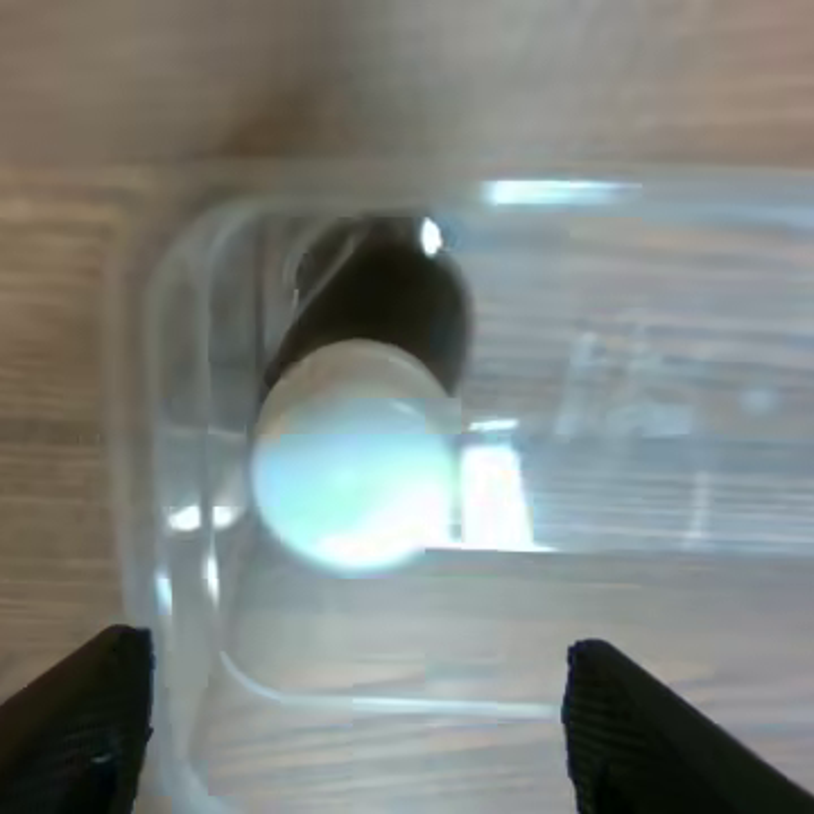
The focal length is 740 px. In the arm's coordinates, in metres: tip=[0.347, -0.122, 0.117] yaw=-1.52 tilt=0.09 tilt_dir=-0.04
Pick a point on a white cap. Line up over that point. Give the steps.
White cap: at (353, 453)
Spot straight below the gripper: (350, 362)
Offset right in the image ~ 0.000 m
Offset up in the image ~ 0.024 m, ignoring height (the point only appears below the landing spot because of the viewpoint)
Image right, in the arm's axes = (cos(yaw), sin(yaw)) = (cos(-1.52), sin(-1.52)) = (0.051, -0.999)
Image up, in the arm's axes = (-sin(yaw), cos(yaw)) = (0.999, 0.051)
Move = offset right * image right + offset up * image up = 0.000 * (0.051, -0.999) + 0.024 * (0.999, 0.051) = (0.024, 0.001) m
New position = tip + move = (0.347, -0.122) + (0.024, 0.001) = (0.371, -0.121) m
Length of the move = sqrt(0.024**2 + 0.001**2) = 0.024 m
Lined up before the move (within 0.02 m)? 0.024 >= 0.02, so no
